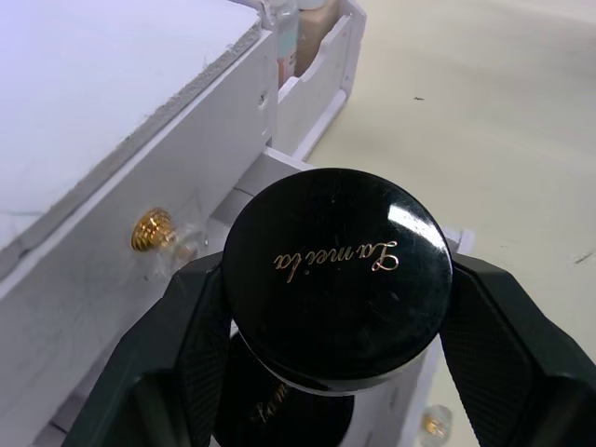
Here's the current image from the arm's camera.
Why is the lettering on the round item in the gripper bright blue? It isn't blue; it's gold.
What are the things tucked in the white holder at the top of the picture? Small bottles.
Estimate how far from the lens point (462, 275) is. Use centimetres. Tell me briefly. The range from the camera to point (462, 275) is 8 cm.
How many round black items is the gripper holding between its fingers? The gripper is holding one round black item.
I'd like to know the distance between point (163, 51) and point (98, 325). Use centimetres. Tell me briefly. The distance separating point (163, 51) and point (98, 325) is roughly 8 cm.
Tell me the distance between the camera and the point at (154, 228). Use centimetres. Answer in a sentence. The point at (154, 228) lies at roughly 11 cm from the camera.
